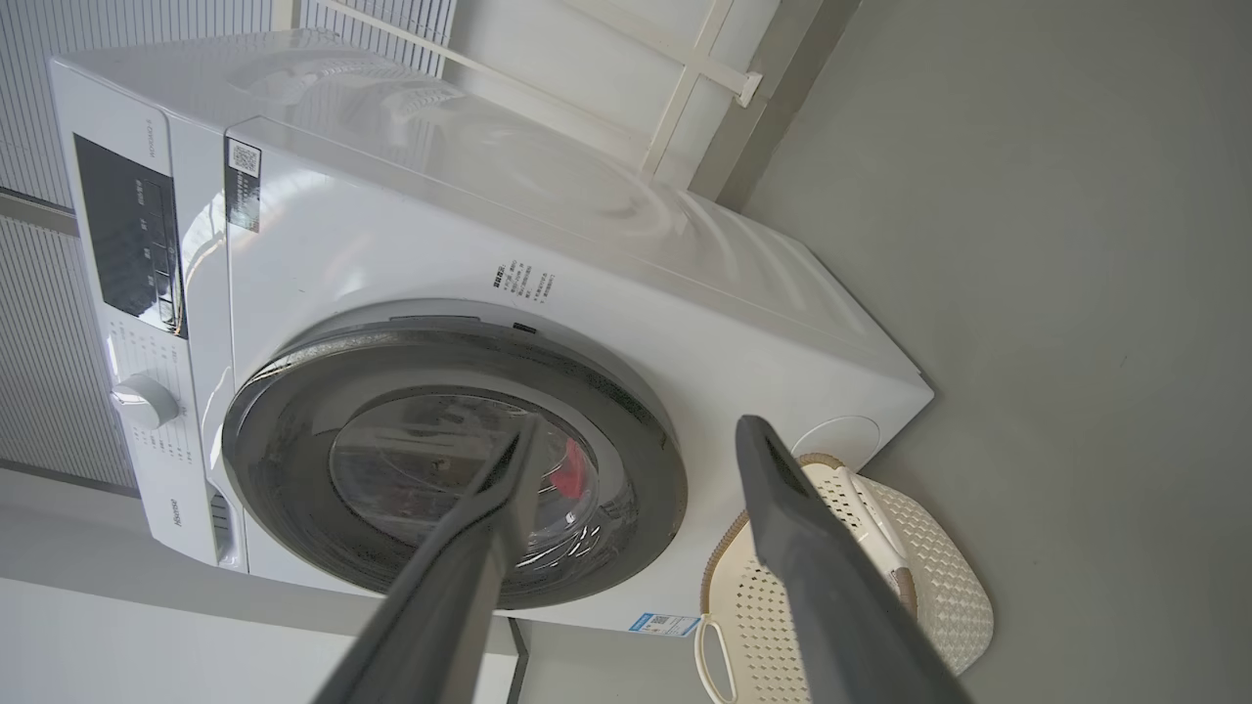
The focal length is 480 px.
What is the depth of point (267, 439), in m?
0.44
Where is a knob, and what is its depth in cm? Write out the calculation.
Pixel: (142, 401)
Edge pixels: (123, 380), (166, 423)
Apparent size = sqrt((166 - 123)^2 + (423 - 380)^2) = 61 px
Real size ≈ 5.4 cm
Depth = focal length * real size / apparent size = 480 * 5.4 / 61 = 42.5 cm
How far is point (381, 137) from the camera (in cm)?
42.1
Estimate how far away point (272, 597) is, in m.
1.60
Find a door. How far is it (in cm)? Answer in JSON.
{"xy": [650, 469], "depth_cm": 47.4}
